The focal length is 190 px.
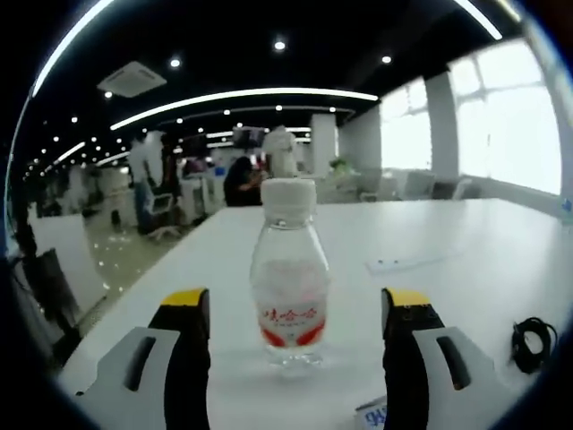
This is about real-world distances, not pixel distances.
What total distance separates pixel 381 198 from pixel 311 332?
2.664 metres

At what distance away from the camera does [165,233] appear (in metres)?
2.423

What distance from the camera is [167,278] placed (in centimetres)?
27.9

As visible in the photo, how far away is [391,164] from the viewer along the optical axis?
3.596 meters

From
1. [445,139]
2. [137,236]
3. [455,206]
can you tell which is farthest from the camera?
[137,236]

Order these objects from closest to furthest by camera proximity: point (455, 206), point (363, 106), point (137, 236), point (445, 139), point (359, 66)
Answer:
point (455, 206)
point (445, 139)
point (137, 236)
point (359, 66)
point (363, 106)

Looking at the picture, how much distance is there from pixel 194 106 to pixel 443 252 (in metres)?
4.831

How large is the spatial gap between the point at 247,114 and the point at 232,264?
5193 millimetres

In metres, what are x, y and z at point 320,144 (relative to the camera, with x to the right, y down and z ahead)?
(0.751, -1.816, 5.070)

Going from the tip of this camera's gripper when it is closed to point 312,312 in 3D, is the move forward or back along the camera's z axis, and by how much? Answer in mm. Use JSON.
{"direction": "back", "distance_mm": 21}

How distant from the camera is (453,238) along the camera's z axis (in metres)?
0.389

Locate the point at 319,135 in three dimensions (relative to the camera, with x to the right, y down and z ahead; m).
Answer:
(0.702, -2.071, 5.022)

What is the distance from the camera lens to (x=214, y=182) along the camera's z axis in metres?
3.303

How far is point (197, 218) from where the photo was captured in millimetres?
3073

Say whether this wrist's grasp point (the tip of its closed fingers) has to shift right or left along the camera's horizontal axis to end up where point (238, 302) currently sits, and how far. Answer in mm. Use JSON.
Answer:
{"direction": "left", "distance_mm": 76}

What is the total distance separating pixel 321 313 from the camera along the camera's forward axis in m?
0.107

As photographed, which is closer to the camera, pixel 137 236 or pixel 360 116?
pixel 137 236

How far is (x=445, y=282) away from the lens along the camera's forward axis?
0.754 ft

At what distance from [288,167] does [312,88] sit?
7.397 feet

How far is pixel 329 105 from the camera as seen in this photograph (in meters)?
4.622

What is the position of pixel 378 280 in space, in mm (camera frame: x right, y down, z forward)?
(139, 117, 276)

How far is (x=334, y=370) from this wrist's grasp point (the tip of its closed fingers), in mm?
111

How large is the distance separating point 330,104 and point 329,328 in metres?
5.438

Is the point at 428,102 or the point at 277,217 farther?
the point at 428,102

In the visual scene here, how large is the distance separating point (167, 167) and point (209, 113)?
2.460m

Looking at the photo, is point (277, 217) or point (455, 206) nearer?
point (277, 217)

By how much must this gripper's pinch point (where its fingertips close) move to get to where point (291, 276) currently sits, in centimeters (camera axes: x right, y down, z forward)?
(0.1, -1.4, -2.3)
